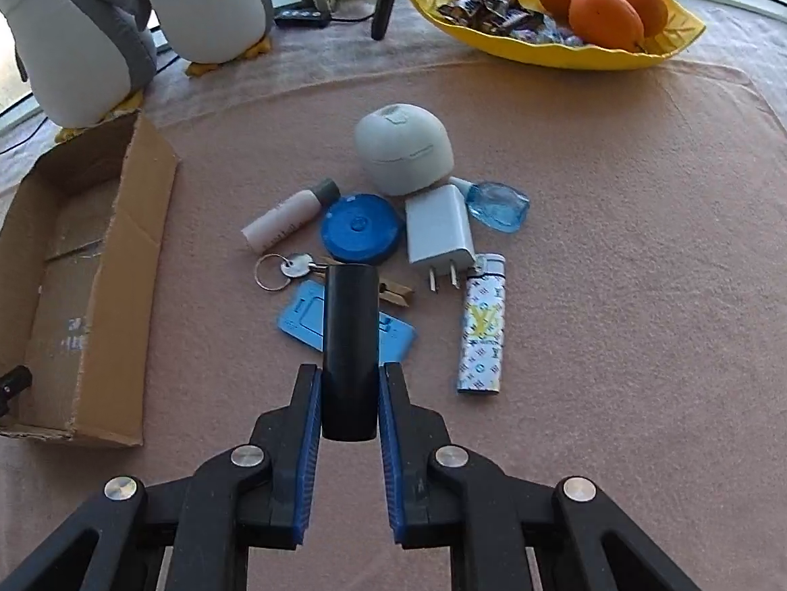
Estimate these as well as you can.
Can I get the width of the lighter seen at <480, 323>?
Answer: roughly 2.4 cm
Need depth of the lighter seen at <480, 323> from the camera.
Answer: roughly 21.8 cm
